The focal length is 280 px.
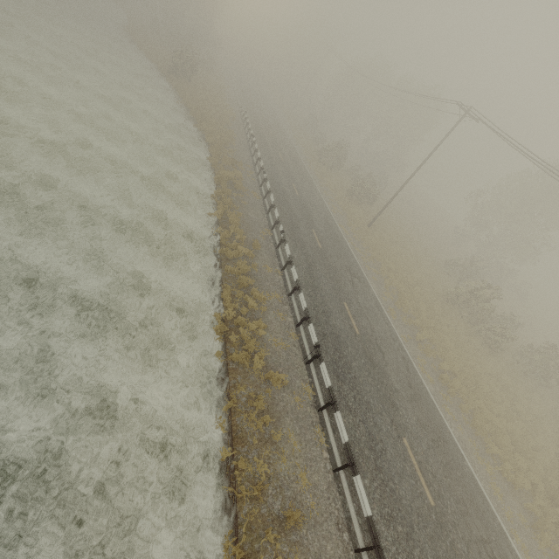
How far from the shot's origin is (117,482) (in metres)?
7.40

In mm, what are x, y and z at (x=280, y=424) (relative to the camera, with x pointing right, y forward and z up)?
(47, 9938, -5171)

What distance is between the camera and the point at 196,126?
26.7 metres

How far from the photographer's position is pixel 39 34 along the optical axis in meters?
25.3

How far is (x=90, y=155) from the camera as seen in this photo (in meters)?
16.7

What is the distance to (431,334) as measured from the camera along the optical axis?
64.0 feet

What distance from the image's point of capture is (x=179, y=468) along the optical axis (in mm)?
8227

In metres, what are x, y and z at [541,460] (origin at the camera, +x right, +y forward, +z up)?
(14.30, 15.23, -9.87)

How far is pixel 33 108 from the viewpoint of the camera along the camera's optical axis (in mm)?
17328

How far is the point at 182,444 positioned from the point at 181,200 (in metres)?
13.9

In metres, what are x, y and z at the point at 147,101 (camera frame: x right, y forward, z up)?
(-12.35, 26.09, 16.59)

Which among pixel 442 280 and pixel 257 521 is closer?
pixel 257 521

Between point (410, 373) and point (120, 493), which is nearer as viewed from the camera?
point (120, 493)

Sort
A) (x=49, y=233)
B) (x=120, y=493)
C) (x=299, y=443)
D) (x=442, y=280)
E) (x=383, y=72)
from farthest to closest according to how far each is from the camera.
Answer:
(x=383, y=72), (x=442, y=280), (x=49, y=233), (x=299, y=443), (x=120, y=493)

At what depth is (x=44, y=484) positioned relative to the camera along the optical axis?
267 inches

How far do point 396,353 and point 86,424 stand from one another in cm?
1442

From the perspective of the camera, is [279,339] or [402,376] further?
[402,376]

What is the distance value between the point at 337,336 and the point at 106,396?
10071 millimetres

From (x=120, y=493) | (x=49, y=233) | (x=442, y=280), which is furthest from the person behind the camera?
(x=442, y=280)

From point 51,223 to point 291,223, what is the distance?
1399 cm
